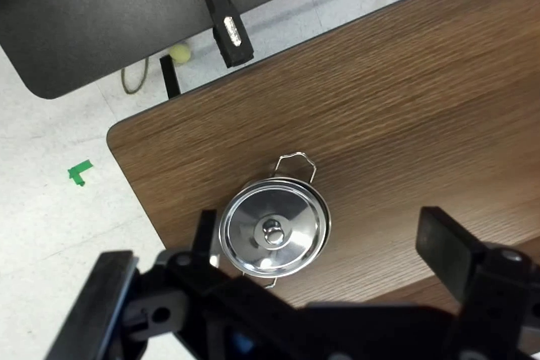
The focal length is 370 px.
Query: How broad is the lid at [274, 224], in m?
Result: 0.104 meters.
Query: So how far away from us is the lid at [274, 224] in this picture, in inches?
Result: 13.9 inches.
